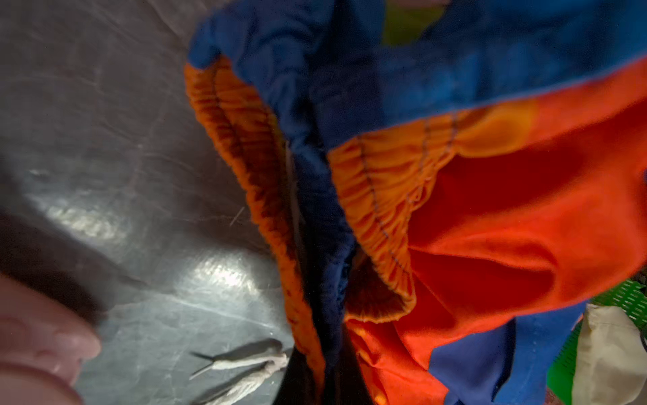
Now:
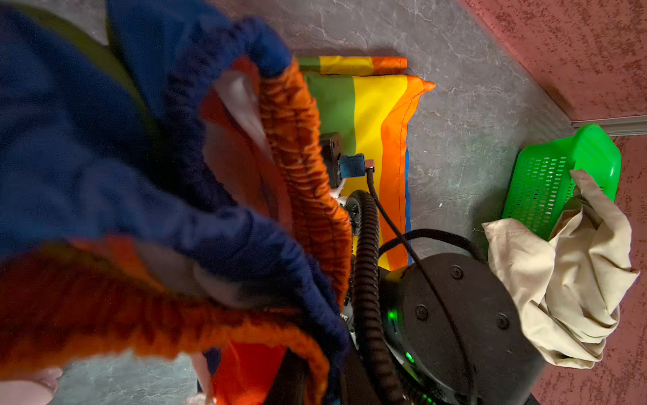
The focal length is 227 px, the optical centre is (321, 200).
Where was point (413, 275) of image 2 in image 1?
moved
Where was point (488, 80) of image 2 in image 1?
out of view
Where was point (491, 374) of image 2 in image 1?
out of view
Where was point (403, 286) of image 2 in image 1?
moved
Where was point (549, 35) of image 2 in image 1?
out of view
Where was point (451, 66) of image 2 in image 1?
out of view
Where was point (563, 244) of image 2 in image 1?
out of view
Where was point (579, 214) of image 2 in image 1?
out of view
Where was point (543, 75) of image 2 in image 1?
out of view
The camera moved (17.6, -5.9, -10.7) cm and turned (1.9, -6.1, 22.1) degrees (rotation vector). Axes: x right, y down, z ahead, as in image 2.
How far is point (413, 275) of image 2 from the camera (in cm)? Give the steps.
Match in image 1: it moved, so can't triangulate
Depth by eye ≈ 11.9 cm
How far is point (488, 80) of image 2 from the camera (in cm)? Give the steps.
Match in image 1: out of view, so can't triangulate
Depth by eye ≈ 40.4 cm
